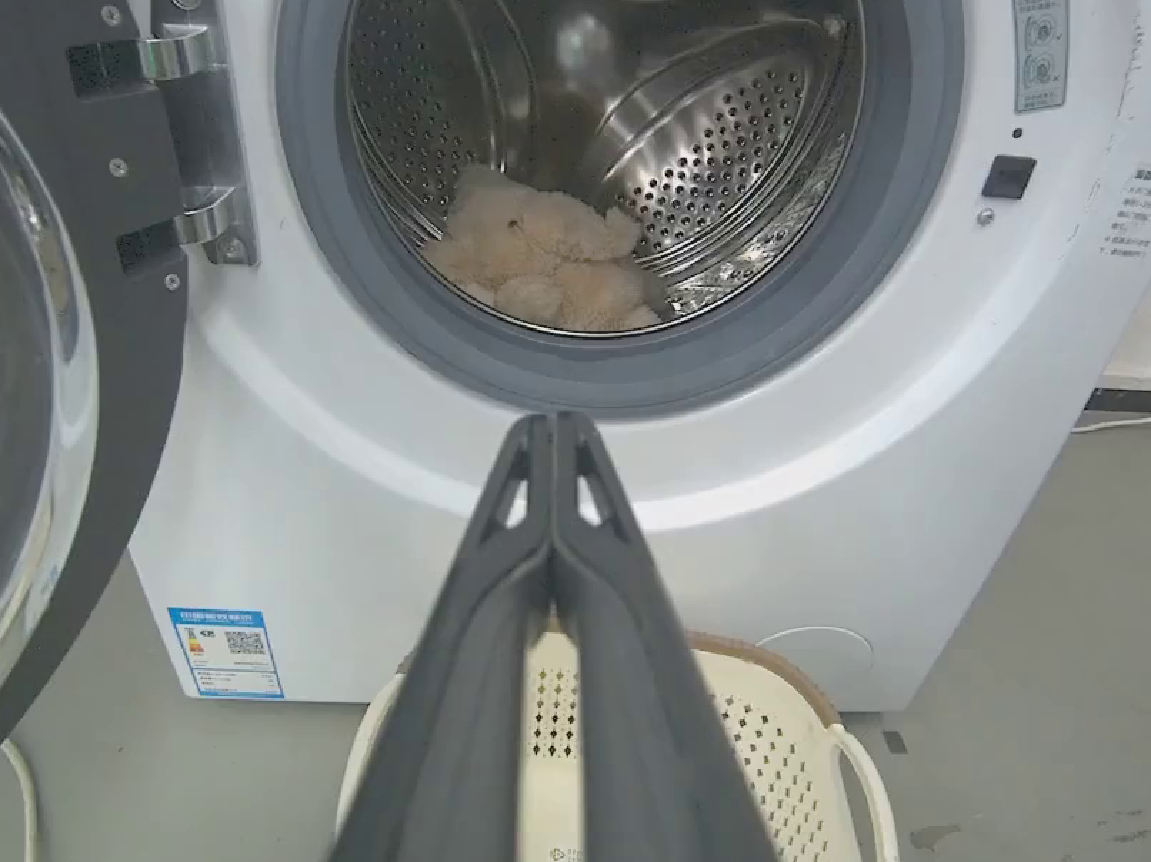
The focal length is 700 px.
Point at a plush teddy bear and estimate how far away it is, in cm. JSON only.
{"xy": [534, 254], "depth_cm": 58.2}
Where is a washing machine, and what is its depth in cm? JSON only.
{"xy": [154, 97], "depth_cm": 29.2}
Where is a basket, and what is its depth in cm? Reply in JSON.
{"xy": [788, 735], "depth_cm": 48.4}
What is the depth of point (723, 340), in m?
0.44
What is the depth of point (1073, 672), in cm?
68.2
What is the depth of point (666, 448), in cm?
45.7
